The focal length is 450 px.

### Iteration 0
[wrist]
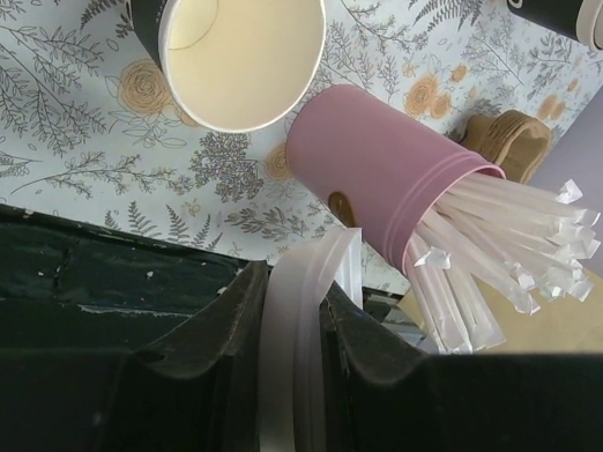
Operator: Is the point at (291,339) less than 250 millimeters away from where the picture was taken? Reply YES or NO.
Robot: YES.

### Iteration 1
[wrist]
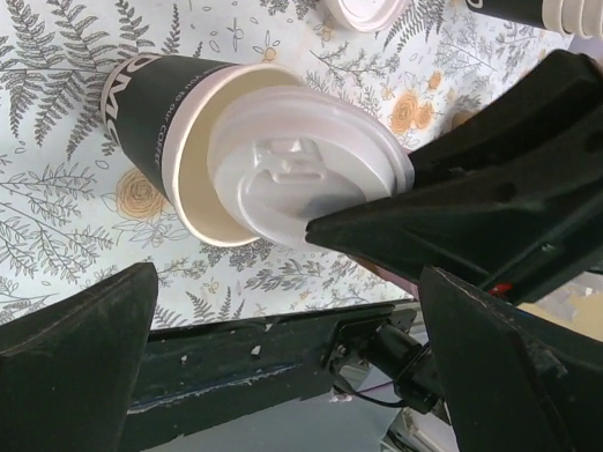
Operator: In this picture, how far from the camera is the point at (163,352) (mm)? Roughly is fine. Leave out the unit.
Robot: 386

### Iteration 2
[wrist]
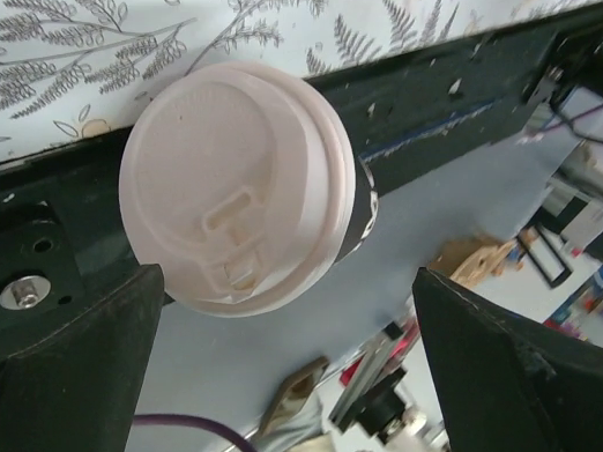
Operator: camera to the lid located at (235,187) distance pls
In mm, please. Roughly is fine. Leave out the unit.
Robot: 146
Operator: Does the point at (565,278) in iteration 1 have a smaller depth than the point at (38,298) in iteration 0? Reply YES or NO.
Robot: YES.

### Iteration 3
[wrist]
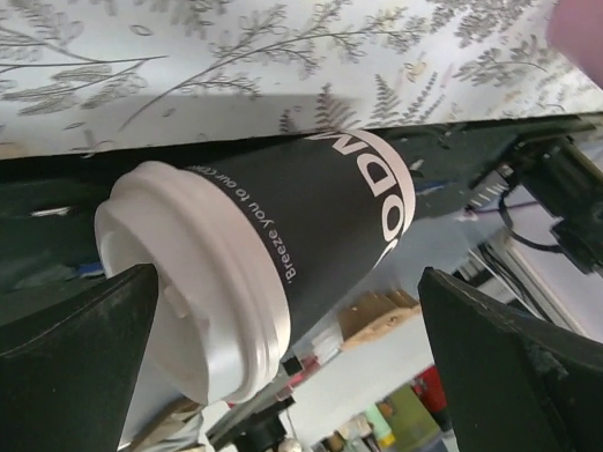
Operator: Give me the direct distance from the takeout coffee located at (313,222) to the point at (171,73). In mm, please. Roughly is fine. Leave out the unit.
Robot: 66

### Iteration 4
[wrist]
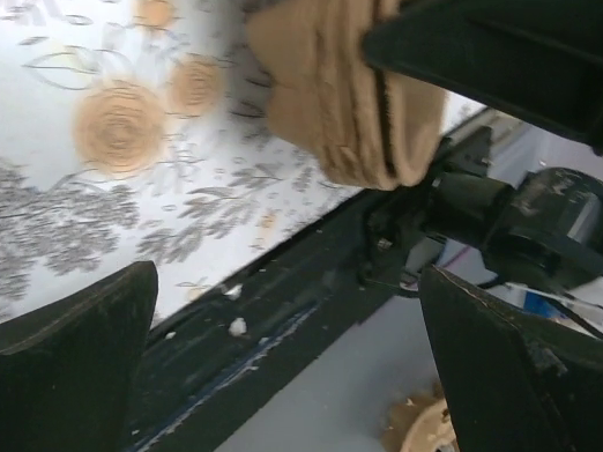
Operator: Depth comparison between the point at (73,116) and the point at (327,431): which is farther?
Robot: point at (327,431)

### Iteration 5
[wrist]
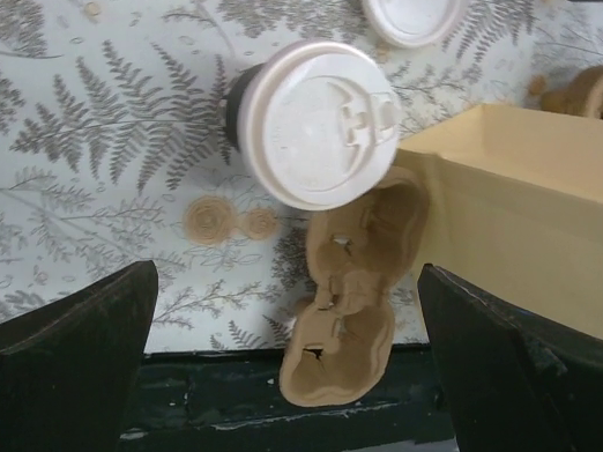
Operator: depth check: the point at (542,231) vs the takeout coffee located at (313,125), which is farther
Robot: point at (542,231)
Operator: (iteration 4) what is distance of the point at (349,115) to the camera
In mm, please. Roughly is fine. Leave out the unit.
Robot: 182
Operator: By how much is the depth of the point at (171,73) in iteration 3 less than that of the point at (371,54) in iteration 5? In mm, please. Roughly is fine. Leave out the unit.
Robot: 218
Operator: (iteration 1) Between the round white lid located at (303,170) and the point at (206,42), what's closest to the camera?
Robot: round white lid located at (303,170)
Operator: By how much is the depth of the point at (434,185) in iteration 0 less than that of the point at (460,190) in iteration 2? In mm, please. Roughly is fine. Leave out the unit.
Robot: 196
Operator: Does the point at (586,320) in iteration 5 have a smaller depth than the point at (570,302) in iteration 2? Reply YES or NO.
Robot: YES.
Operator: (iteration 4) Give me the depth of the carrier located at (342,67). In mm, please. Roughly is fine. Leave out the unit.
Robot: 172
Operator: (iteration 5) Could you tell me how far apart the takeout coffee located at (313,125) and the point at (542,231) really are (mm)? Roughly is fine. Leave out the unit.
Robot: 154
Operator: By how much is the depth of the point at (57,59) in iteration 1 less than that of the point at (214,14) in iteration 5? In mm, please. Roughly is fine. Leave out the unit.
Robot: 64
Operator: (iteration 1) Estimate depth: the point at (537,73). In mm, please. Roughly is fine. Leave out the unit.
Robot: 181
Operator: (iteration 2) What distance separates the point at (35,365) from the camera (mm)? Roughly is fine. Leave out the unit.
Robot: 74
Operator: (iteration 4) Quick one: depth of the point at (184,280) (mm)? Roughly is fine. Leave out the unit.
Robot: 253
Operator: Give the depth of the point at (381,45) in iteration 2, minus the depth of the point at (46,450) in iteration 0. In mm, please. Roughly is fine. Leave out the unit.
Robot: 211
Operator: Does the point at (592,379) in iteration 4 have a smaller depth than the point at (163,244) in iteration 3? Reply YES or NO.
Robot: YES.
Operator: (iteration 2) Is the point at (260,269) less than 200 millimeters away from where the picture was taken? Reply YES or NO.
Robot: YES.
